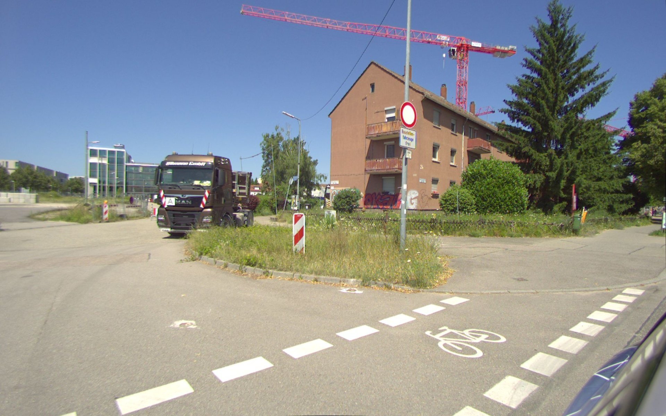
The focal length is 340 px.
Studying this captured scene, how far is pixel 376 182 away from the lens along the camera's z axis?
2839cm

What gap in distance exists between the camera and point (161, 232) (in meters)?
14.1

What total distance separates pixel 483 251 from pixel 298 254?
5.53 metres

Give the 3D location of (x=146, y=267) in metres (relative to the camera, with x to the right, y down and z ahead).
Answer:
(-4.18, 1.41, 7.92)

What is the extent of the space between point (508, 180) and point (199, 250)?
23971 mm

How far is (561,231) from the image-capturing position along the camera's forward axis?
15.4m

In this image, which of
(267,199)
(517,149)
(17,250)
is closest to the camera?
(17,250)

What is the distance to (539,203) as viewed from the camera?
28.3 metres

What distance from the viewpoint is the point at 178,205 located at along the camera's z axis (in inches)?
538

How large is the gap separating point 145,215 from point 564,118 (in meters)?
31.0

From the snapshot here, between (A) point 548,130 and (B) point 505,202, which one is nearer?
(B) point 505,202

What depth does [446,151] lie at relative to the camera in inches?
1166

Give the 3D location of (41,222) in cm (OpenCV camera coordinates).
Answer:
(-1815, 113, 2180)

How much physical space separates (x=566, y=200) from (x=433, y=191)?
9.36 m

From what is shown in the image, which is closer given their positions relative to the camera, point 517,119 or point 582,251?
point 582,251

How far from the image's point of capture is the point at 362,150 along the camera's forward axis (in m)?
29.4

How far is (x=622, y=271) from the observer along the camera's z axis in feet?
24.7

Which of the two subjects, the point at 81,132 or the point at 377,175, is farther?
the point at 81,132

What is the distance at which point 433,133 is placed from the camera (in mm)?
27834

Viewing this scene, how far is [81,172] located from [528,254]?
48306 millimetres

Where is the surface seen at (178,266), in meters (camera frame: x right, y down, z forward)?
(-3.53, 1.41, 8.11)

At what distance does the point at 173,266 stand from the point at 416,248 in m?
5.65

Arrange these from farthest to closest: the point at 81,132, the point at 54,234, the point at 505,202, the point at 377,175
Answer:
the point at 81,132 > the point at 377,175 > the point at 505,202 > the point at 54,234
